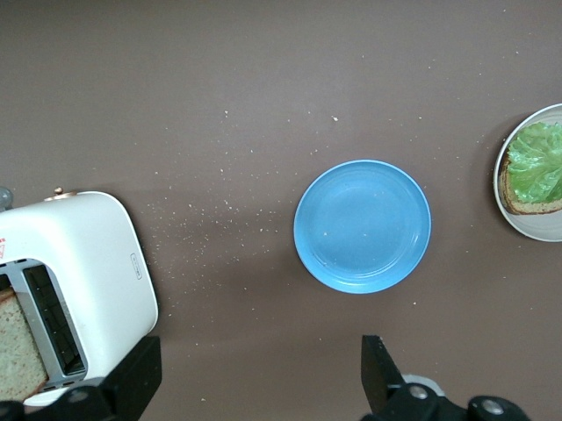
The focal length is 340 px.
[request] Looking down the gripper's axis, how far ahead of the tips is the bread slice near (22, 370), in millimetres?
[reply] Roughly 175 mm
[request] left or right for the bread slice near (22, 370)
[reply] Left
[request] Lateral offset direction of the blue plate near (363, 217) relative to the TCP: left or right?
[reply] Right
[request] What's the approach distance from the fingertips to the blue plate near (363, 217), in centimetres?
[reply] Roughly 34.4 cm
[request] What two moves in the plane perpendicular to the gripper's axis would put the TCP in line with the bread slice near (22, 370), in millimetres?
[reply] Left by 260 mm; down by 115 mm
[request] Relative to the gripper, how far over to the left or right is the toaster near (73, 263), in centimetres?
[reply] Left by 21.1 cm
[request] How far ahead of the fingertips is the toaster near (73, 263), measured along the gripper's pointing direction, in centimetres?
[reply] Roughly 19.0 cm
